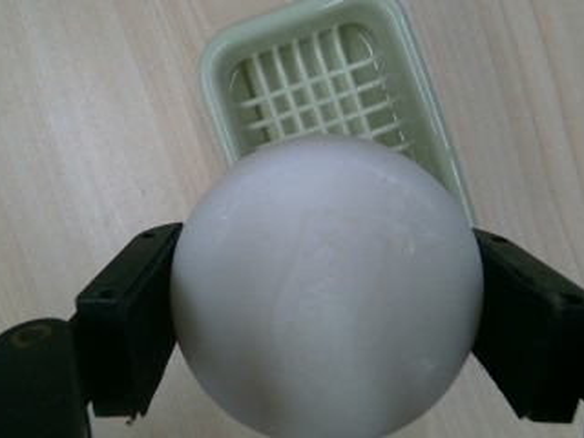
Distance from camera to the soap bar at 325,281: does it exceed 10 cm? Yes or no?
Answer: no
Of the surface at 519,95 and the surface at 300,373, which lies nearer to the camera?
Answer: the surface at 300,373
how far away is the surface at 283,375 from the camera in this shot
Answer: 7.2 cm
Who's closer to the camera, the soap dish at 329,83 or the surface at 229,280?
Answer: the surface at 229,280
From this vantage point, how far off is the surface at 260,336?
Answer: 7.2 cm
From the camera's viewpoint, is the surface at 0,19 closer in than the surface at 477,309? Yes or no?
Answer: no
